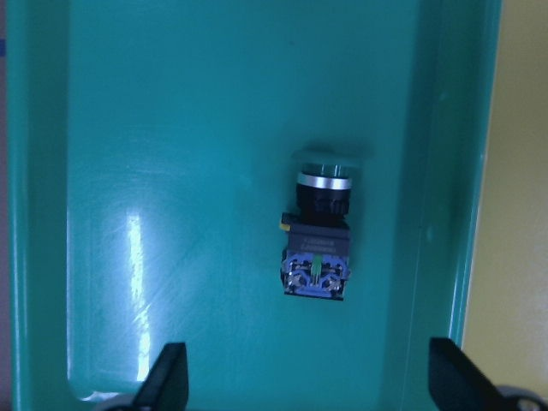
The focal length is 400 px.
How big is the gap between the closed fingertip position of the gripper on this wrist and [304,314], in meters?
0.099

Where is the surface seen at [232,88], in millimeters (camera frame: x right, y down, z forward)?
(-26, -71, 243)

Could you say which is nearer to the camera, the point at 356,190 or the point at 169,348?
the point at 169,348

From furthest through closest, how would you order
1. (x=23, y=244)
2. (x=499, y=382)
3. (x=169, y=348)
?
1. (x=499, y=382)
2. (x=23, y=244)
3. (x=169, y=348)

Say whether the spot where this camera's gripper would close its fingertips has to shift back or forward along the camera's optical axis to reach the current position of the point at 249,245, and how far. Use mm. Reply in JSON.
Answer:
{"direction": "forward", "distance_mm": 94}

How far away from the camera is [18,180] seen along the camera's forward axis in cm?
22.2

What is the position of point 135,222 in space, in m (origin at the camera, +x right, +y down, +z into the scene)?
(-0.089, 0.011, 0.254)

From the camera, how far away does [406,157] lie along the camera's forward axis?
0.806 feet

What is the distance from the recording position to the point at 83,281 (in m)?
0.258

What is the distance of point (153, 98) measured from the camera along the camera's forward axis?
9.61 inches

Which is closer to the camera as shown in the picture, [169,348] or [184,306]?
[169,348]

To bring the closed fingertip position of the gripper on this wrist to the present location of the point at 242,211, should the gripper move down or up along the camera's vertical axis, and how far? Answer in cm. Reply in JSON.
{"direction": "up", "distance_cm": 5.4}

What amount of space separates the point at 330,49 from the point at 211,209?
0.121 meters

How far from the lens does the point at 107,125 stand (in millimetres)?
246

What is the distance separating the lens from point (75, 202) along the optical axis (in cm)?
25.2

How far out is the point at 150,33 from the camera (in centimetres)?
24.0

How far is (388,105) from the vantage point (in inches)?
9.54

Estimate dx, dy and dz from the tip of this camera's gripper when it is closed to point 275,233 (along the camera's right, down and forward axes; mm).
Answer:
(-12, -40, 92)

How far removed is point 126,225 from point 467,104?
22.4 cm

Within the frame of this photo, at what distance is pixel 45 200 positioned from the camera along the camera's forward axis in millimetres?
236

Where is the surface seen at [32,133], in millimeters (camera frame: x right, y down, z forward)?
(-138, -41, 224)

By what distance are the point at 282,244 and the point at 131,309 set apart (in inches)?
4.25

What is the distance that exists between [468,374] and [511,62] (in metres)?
0.196

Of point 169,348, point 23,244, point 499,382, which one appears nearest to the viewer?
point 169,348

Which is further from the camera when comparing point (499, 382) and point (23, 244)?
point (499, 382)

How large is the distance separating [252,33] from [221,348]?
0.655ft

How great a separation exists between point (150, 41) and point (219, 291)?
161 mm
